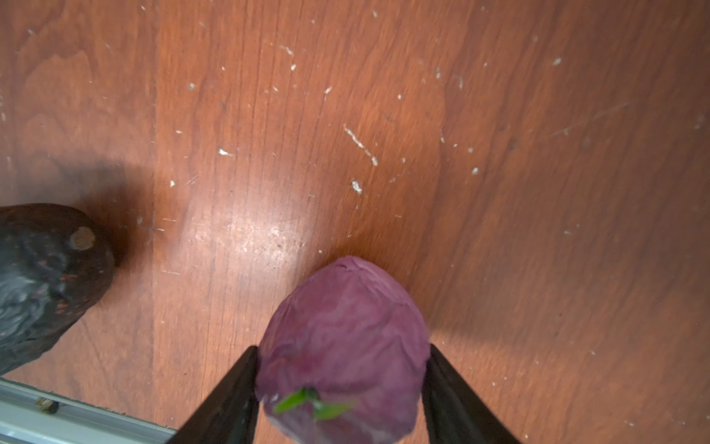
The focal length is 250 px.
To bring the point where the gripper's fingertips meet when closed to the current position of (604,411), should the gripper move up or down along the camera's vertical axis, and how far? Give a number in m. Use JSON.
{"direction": "down", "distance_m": 0.037}

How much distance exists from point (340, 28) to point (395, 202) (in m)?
0.06

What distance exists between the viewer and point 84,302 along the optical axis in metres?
0.10

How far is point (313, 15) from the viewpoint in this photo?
0.09 m

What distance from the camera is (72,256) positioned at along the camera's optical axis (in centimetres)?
8.9

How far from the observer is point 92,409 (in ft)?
0.53

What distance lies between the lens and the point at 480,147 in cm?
9.6

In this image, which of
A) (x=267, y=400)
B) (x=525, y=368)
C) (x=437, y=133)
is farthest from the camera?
(x=525, y=368)

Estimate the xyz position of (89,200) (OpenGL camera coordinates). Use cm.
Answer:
(-11.7, 0.7, -11.6)

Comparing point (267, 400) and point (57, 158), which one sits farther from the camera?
point (57, 158)

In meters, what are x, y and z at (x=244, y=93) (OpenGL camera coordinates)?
(-0.038, 0.045, -0.098)

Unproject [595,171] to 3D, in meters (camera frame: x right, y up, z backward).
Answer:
(0.096, 0.016, -0.094)

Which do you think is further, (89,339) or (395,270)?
(89,339)

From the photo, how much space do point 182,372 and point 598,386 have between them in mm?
209

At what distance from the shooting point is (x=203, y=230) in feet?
0.38

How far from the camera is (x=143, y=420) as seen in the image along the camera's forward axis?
0.504 feet

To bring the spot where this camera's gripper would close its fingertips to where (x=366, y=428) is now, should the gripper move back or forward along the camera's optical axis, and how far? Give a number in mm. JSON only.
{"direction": "back", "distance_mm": 24}

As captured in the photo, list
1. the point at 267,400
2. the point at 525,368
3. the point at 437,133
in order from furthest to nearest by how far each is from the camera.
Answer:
the point at 525,368 → the point at 437,133 → the point at 267,400

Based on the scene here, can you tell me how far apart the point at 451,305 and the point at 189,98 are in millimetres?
139

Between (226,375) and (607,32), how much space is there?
16.2 centimetres

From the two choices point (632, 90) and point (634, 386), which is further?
point (634, 386)

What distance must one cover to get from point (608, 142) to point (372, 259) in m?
0.10

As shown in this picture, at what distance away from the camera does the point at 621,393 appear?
0.383 feet

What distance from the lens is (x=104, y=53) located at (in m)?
0.10

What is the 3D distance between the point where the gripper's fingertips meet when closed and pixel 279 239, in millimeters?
52

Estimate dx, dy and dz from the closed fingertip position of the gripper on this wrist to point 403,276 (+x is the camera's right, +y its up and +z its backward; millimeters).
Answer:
(28, 25, -17)

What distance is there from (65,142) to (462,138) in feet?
0.55
